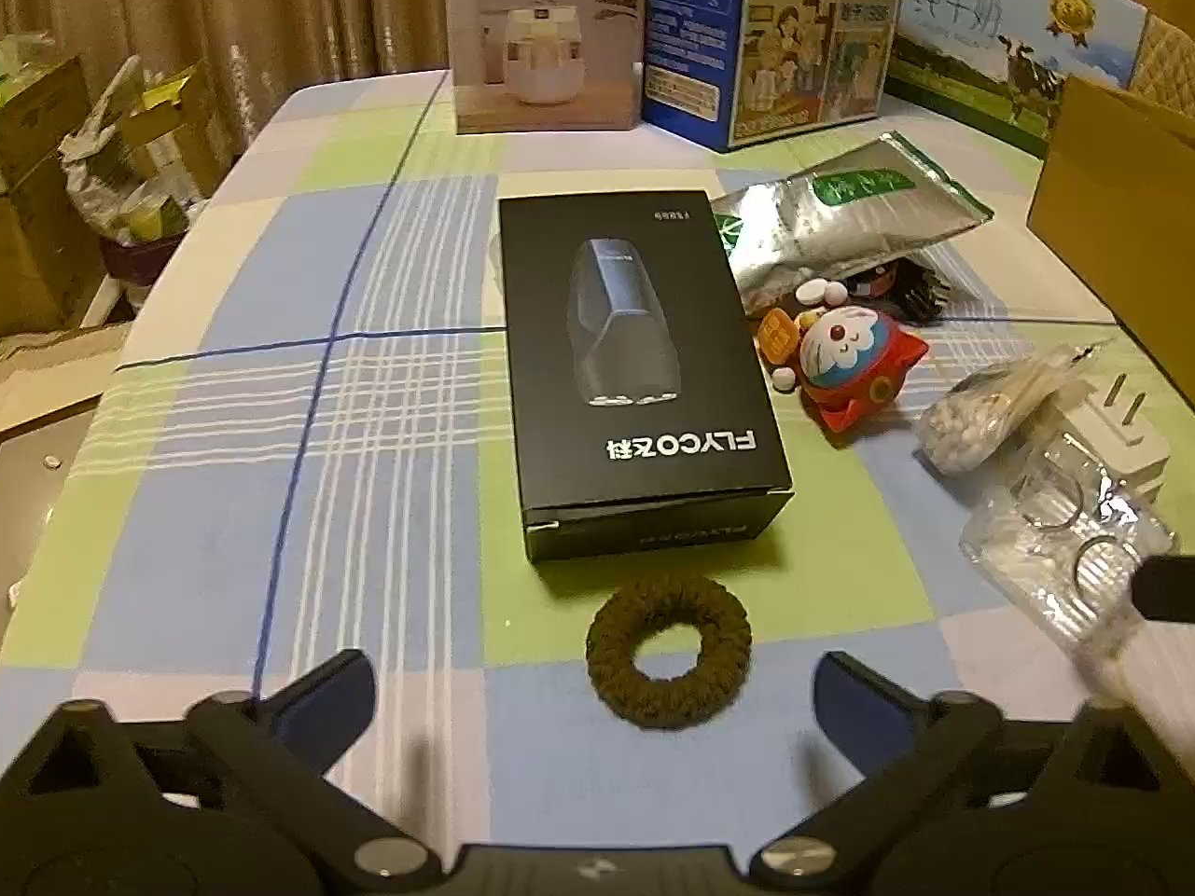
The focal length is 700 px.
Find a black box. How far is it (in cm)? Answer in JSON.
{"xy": [648, 439], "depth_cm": 19.9}
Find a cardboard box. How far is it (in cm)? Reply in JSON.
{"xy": [772, 1], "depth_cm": 37.7}
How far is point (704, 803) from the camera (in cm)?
17.4
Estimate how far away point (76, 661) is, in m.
0.189
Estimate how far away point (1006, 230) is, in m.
0.411
